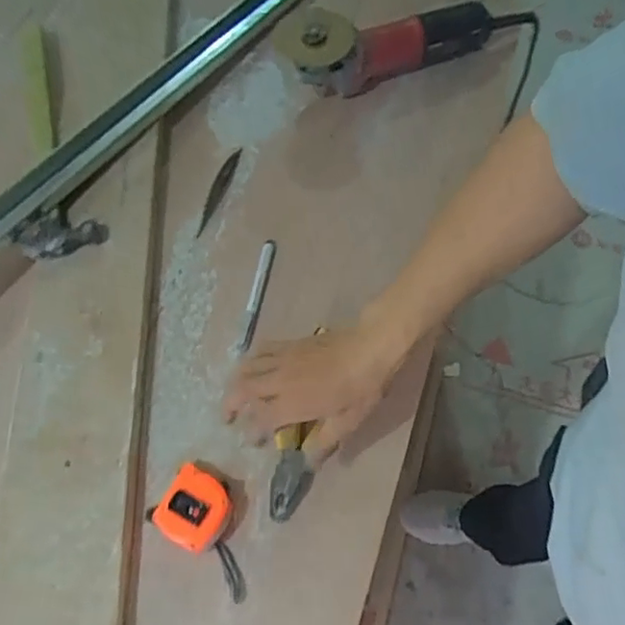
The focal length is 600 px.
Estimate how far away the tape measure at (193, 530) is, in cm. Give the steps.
Endpoints: (149, 509), (244, 599)
True size: about 11.9 cm
Apparent size = sqrt((244 - 149)^2 + (599 - 509)^2) = 131 px
Distance from the camera = focal length * true size / apparent size = 600 * 11.9 / 131 = 54.5 cm
